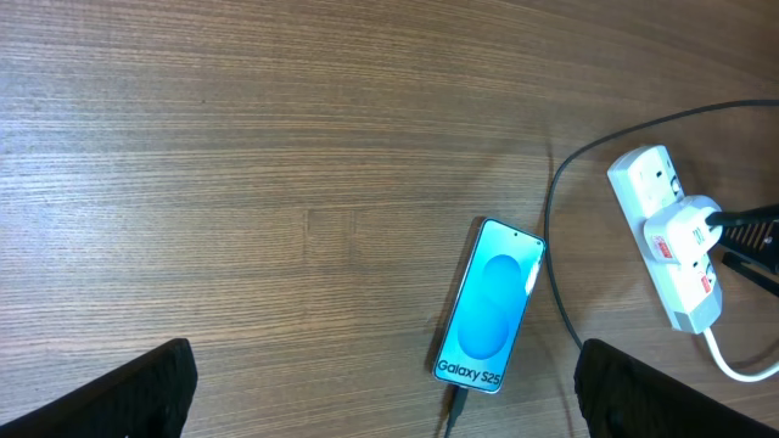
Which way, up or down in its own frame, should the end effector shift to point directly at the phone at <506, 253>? To aim directly at the phone at <506, 253>, the end effector must shift, in its own frame, down.
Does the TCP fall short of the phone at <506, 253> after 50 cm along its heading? no
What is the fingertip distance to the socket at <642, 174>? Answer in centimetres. The fingertips are 37.8 cm from the socket at <642, 174>.
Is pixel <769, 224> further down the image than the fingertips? No.
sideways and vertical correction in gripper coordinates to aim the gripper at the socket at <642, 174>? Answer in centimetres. The in-plane displacement from the gripper axis to the socket at <642, 174> amounts to 24.1 cm right and 5.3 cm down.
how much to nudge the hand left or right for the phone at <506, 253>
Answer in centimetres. It comes to 10.4 cm right.
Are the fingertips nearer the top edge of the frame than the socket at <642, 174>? No.
